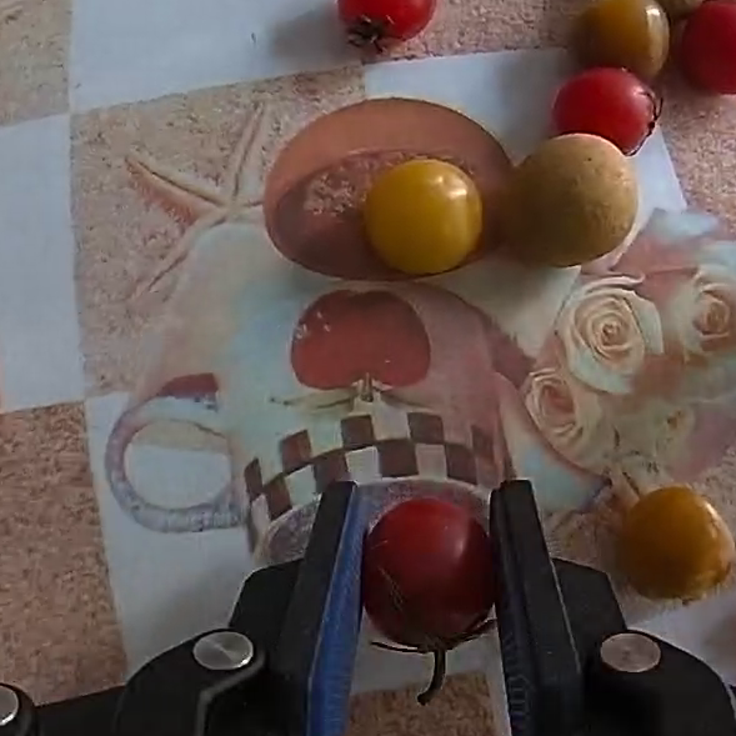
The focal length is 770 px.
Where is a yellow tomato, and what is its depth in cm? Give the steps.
Position in the image: (425, 216)
Edge pixels: (363, 217), (481, 217)
Size in pixels = 481 - 363 = 118 px
Real size ≈ 2.2 cm
Distance from the camera = focal length * real size / size in pixels = 770 * 2.2 / 118 = 14.4 cm
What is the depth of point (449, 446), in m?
0.145
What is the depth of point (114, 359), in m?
0.141
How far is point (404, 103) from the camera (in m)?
0.164
